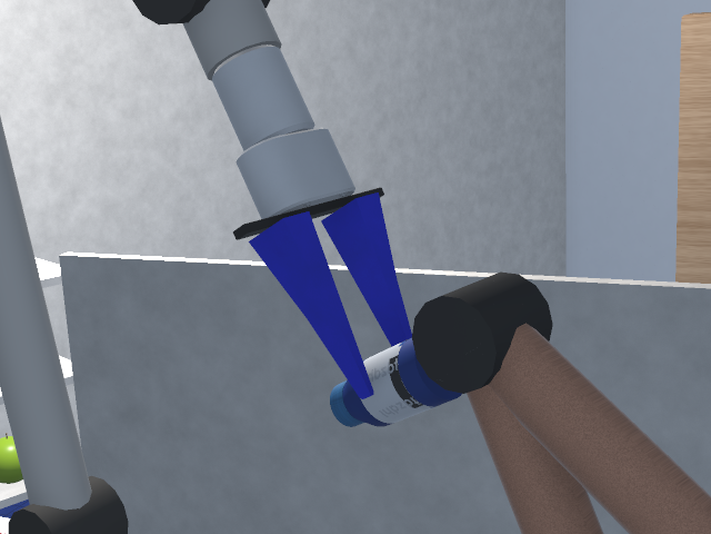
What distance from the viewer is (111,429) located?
151.8 centimetres

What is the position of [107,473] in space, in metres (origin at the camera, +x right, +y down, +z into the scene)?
(-0.362, 0.301, 1.540)

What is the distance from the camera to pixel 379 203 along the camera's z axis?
708 mm

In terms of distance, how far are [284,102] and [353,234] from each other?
0.318 ft

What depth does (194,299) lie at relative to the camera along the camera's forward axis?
1.409 meters

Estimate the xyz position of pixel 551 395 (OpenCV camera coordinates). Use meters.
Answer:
(0.101, 0.066, 0.555)

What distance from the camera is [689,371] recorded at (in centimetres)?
118.1

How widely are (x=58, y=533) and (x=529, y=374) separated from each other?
488 millimetres

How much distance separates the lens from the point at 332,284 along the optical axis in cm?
65.9

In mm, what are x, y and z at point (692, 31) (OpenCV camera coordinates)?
(612, -427, 1960)

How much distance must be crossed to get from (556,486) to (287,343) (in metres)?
0.820

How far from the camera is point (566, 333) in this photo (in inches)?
48.21

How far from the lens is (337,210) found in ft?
2.319

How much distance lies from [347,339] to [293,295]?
4.5 cm

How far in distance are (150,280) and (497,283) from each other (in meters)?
0.908

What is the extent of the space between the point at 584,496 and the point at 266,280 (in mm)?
820

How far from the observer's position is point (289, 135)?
674 millimetres

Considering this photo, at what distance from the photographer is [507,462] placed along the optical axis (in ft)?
1.908
